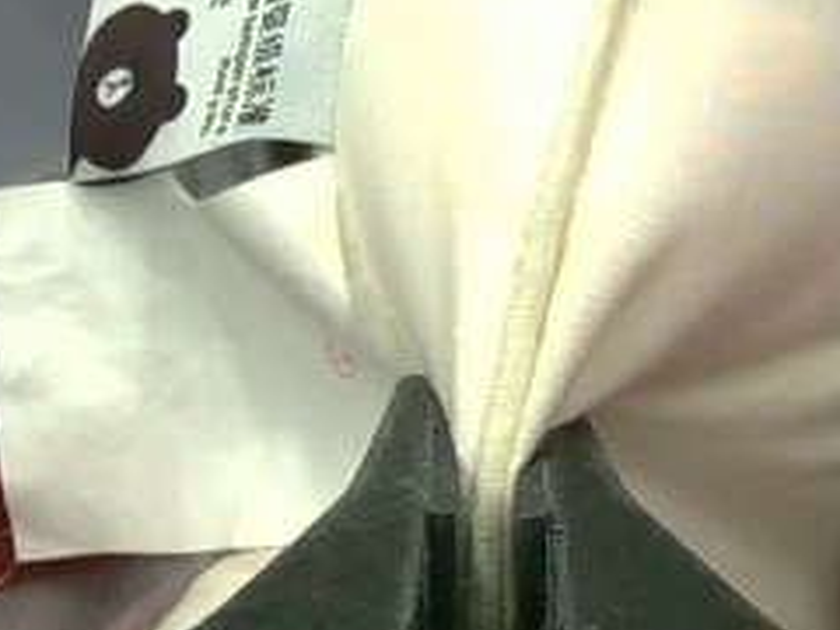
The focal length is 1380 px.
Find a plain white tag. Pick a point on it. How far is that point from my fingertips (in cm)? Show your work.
Where the fingertips would meet: pixel (491, 402), depth ≈ 15.0 cm
Plain white tag: pixel (180, 369), depth ≈ 17.0 cm
Forward = object depth - fingertip depth = 17.0 - 15.0 = 2.0 cm
Right of the fingertips ≈ -3.9 cm
Down from the fingertips ≈ -0.2 cm
Total distance = sqrt(forward^2 + right^2 + down^2) = sqrt(2.0^2 + (-3.9)^2 + (-0.2)^2) = 4.4 cm
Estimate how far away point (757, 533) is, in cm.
14.7
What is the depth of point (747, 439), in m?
0.142
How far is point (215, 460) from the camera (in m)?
0.167
